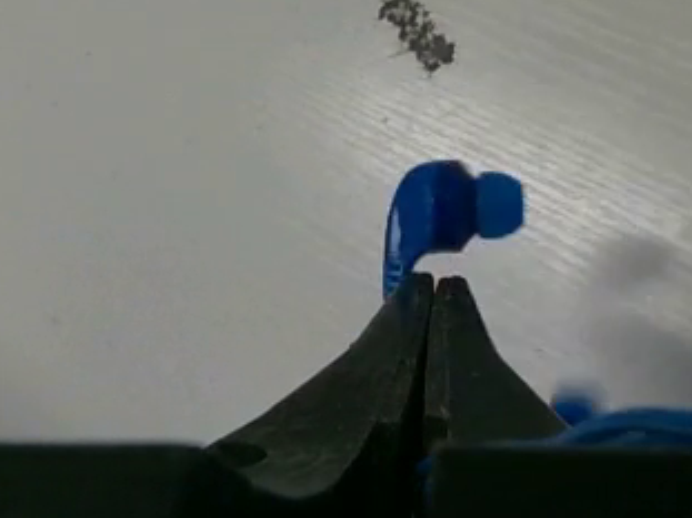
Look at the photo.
Using depth, how far is pixel (167, 154) from pixel (116, 218)?
(A) 13.0 centimeters
(B) 6.0 centimeters
(C) 2.7 centimeters
(D) 28.3 centimeters
C
Not the pixel distance, the real one: how far is pixel (99, 343) from pixel (305, 190)?
(A) 8.7 centimeters
(B) 2.6 centimeters
(C) 3.9 centimeters
(D) 5.8 centimeters
A
pixel (305, 190) further than 20 centimeters from cam
(A) Yes
(B) No
A
I'd like the distance from the camera to pixel (577, 379).
(A) 21.0 centimeters
(B) 33.9 centimeters
(C) 54.8 centimeters
A
How far is pixel (99, 343) from me, looking through this camera?
(A) 6.2 centimeters
(B) 28.9 centimeters
(C) 13.4 centimeters
B
Estimate the true distance between pixel (43, 285) and pixel (577, 379).
(A) 18.2 centimeters
(B) 38.4 centimeters
A
Is it pixel (167, 154) or pixel (386, 407) that's closer to the camera?
(A) pixel (167, 154)
(B) pixel (386, 407)
B
